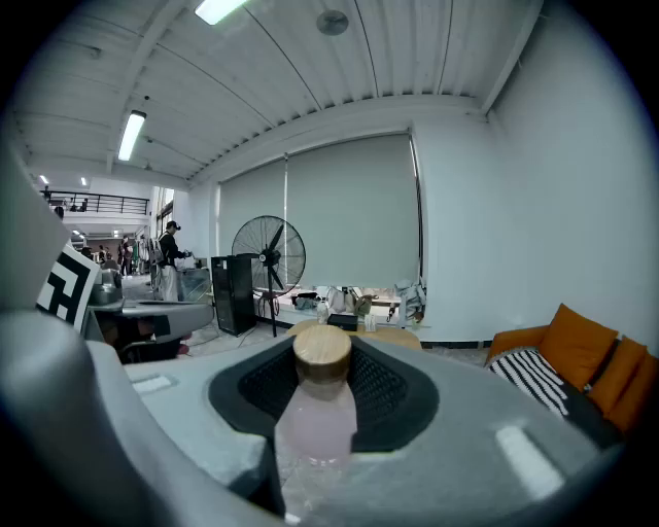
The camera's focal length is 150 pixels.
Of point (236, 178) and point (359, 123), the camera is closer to point (359, 123).
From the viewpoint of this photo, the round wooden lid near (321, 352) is 0.09 m away.
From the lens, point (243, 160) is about 2.13 m away.
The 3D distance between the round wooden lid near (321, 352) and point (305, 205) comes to 2.10 m.
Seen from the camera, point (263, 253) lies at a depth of 1.38 m.
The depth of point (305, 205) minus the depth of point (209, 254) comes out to -0.58 m.
